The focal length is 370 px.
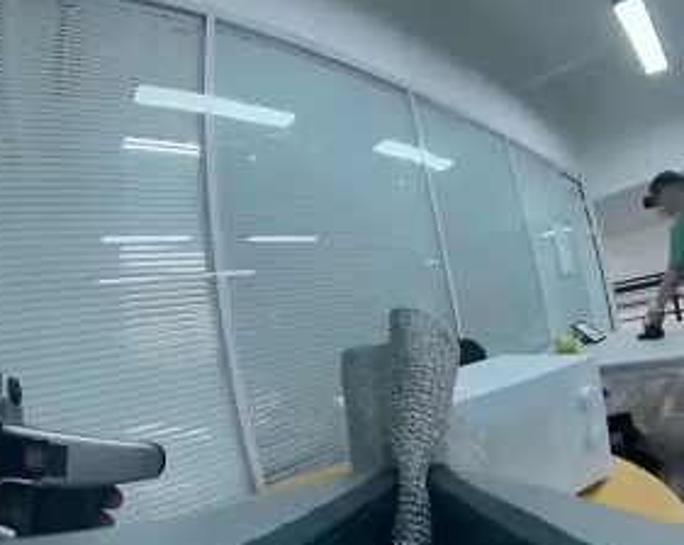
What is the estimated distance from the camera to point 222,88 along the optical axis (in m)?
1.256

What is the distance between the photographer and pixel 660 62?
6.831ft

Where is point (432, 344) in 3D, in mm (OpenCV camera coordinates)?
(28, 23, 111)

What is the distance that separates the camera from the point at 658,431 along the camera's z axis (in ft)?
5.730

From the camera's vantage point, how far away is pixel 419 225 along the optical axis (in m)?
1.713

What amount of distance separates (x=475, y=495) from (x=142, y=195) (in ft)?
3.816

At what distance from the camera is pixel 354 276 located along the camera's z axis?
1.411 metres

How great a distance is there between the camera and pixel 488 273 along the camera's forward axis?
1.975 meters

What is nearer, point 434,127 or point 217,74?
point 217,74

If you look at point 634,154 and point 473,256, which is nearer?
point 473,256

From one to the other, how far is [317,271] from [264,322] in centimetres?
27.6

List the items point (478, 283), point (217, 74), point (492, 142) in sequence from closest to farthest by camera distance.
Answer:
point (217, 74) → point (478, 283) → point (492, 142)

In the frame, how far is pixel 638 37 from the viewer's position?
75.19 inches

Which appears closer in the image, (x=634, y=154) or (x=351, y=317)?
(x=351, y=317)

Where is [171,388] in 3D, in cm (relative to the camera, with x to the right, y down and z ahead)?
(-46.6, 30.4, 95.2)

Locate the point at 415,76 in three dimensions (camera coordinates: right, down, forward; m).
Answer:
(0.396, -1.162, 2.000)

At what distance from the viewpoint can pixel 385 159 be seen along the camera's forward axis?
1.684 metres

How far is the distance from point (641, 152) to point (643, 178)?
30.4 centimetres

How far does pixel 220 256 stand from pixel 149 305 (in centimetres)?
25.2

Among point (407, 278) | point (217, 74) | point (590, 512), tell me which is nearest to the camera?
point (590, 512)

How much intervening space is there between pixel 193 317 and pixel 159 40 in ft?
3.146

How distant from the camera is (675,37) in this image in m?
2.362

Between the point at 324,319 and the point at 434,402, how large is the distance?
3.917ft
